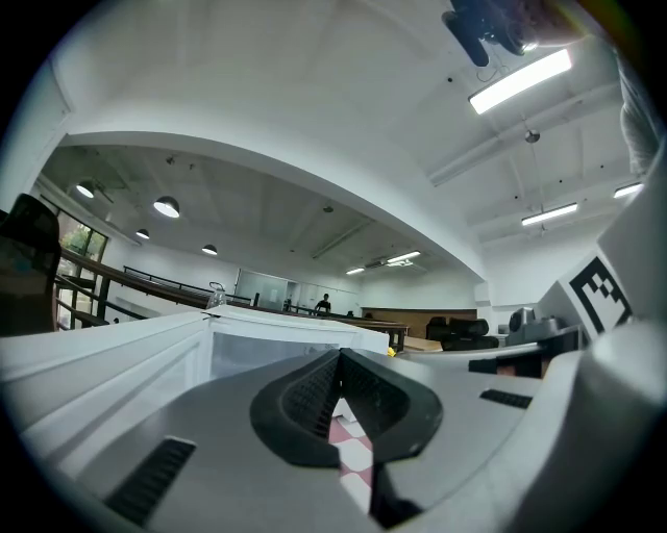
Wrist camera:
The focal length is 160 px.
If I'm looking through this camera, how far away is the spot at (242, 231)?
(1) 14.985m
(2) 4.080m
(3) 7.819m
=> (2) 4.080m
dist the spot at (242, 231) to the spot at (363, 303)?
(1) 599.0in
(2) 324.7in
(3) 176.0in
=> (3) 176.0in
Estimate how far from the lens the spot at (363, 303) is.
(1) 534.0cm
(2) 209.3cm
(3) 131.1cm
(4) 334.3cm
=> (1) 534.0cm
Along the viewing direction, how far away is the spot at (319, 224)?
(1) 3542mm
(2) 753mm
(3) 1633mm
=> (1) 3542mm
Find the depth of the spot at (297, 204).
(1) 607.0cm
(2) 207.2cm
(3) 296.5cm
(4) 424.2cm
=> (3) 296.5cm
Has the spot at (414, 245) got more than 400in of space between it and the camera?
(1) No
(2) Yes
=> (1) No
